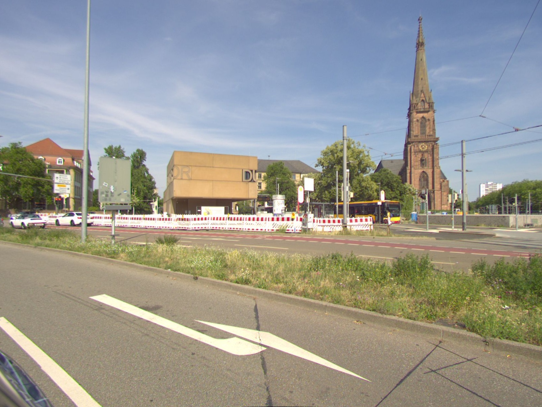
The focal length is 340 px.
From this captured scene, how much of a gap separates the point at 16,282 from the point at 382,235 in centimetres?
1619

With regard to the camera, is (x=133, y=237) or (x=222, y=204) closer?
(x=133, y=237)

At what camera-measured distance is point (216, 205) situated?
40.6 m

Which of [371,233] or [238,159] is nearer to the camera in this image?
[371,233]

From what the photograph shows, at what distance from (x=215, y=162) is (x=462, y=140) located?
23.7m

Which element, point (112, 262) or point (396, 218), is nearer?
point (112, 262)

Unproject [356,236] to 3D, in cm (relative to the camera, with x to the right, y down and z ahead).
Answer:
(484, 182, 1909)

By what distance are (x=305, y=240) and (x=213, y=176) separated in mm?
21312

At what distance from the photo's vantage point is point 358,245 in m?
14.8

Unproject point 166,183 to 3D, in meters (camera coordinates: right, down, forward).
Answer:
(-14.30, -2.66, 46.70)

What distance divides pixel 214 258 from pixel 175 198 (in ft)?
88.8

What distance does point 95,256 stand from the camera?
33.2ft

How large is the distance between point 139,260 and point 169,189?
32297 mm

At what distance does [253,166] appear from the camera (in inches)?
1507

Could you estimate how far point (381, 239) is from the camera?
1815cm

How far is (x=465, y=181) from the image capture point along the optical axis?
26.7m

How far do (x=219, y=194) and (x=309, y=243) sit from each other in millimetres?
22203

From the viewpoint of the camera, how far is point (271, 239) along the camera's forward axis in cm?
1830

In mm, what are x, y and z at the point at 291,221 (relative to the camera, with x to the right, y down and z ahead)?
(1292, 1082, 21067)

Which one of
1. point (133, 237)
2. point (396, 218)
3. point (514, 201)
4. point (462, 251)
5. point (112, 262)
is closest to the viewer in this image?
point (112, 262)

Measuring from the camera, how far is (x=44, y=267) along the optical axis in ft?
29.7

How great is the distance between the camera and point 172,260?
9538 mm

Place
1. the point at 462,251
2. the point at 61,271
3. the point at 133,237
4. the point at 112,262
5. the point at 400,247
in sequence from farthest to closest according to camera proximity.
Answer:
1. the point at 133,237
2. the point at 400,247
3. the point at 462,251
4. the point at 112,262
5. the point at 61,271
